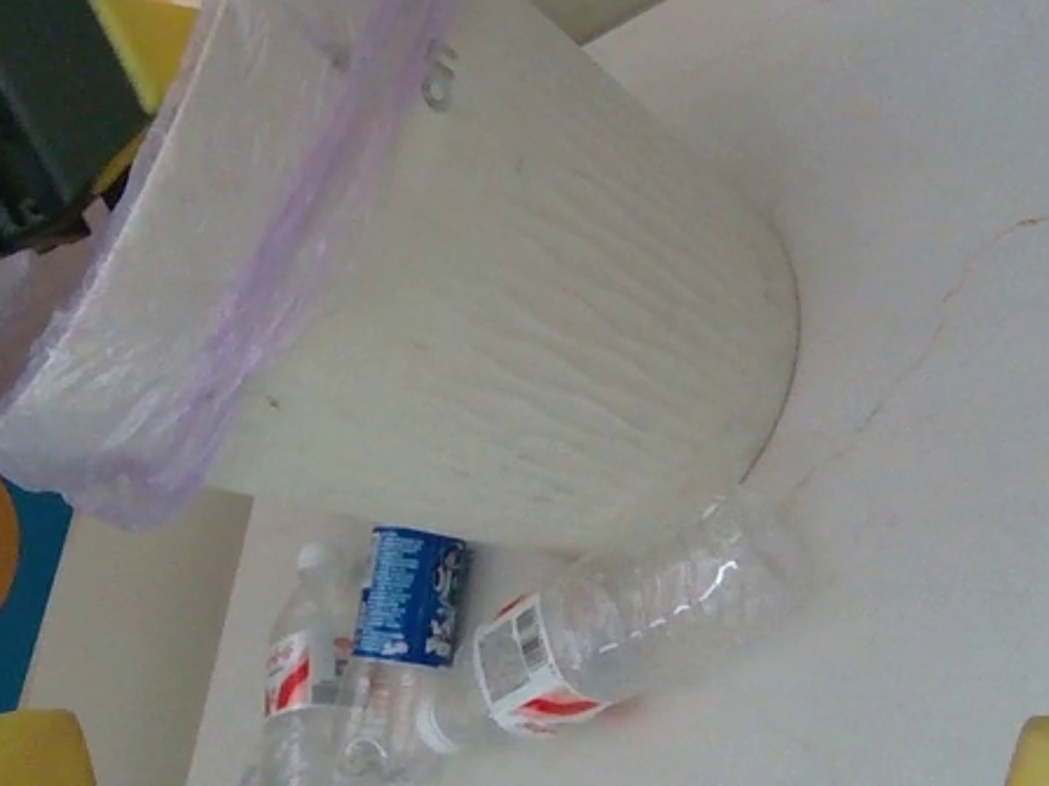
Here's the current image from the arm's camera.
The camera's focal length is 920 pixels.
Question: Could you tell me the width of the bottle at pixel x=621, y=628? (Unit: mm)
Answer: 64 millimetres.

